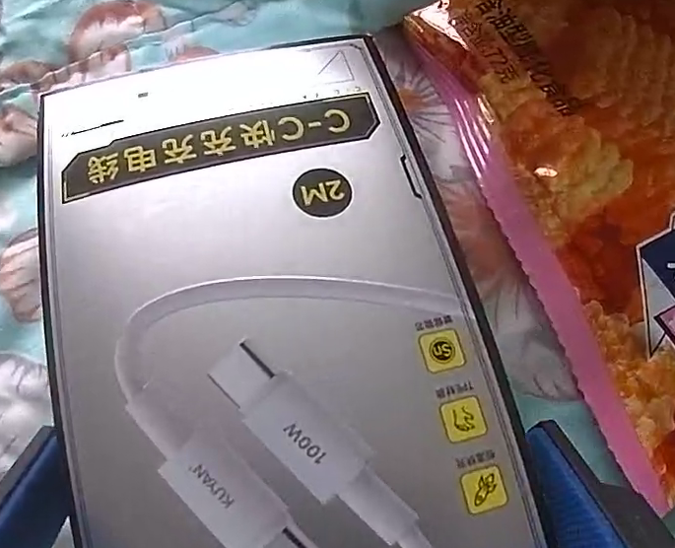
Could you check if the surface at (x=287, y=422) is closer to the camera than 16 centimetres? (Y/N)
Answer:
Y
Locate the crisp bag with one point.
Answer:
(x=671, y=256)
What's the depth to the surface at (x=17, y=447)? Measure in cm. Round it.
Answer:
12 centimetres
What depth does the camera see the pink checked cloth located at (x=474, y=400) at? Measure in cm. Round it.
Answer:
No pink checked cloth in view, so I can't say.
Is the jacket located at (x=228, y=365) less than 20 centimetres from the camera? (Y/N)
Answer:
No jacket in view, so I can't say.
